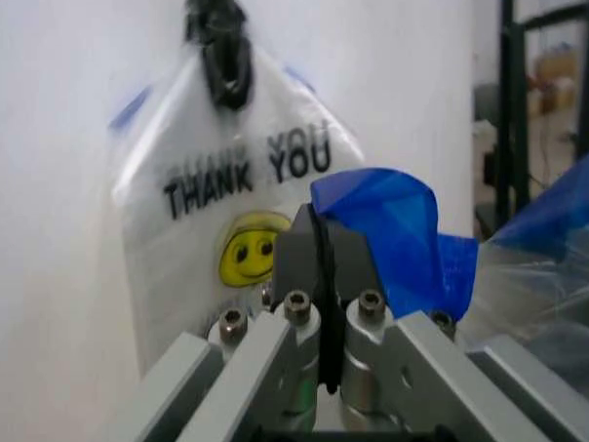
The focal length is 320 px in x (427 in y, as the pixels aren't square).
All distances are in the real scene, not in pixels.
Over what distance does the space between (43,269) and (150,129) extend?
17.4cm

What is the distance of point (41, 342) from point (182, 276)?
172 mm

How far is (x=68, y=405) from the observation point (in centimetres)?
37.7

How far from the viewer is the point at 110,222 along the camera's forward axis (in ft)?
1.24

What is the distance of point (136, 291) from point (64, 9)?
0.782ft

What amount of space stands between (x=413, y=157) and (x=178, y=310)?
45.5 centimetres

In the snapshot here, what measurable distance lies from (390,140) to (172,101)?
372 mm

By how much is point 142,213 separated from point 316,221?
9.98 inches

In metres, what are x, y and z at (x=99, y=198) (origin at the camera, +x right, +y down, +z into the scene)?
(-0.229, -0.020, 0.368)

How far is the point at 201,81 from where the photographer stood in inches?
14.89

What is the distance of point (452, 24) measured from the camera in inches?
23.64

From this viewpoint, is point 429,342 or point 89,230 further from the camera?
point 89,230

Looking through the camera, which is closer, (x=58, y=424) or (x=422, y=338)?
(x=422, y=338)

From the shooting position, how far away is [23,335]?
348mm

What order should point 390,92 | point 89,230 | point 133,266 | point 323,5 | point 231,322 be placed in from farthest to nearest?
point 390,92
point 323,5
point 89,230
point 133,266
point 231,322

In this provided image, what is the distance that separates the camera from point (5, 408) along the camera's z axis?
0.35 metres

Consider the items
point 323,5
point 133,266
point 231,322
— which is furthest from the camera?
point 323,5

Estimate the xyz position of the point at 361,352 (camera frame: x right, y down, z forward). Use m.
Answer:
(0.018, 0.026, 0.085)

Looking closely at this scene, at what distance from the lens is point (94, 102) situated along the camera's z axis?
35.4 centimetres

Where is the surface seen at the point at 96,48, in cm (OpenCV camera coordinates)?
(-22.2, -14.5, 34.8)

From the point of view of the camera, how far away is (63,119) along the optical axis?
343 mm

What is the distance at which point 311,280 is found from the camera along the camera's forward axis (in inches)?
3.89

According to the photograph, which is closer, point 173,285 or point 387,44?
point 173,285
